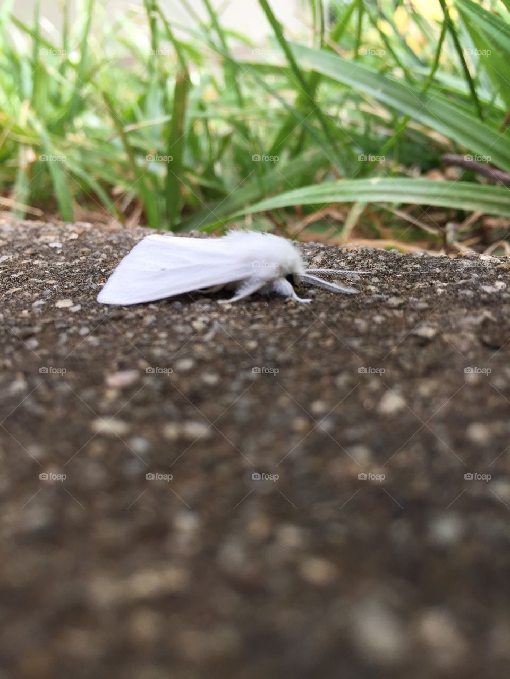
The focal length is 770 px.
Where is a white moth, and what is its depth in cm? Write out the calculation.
Position in the image: (213, 267)
Edge pixels: (113, 271), (366, 271)
Apparent size = 366 − 113 = 253 px
Actual size ≈ 2.8 cm
Depth = focal length × actual size / apparent size = 770 × 2.8 / 253 = 8.5 cm
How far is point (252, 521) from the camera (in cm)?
5.7
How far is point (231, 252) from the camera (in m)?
0.085
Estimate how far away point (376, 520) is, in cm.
5.7
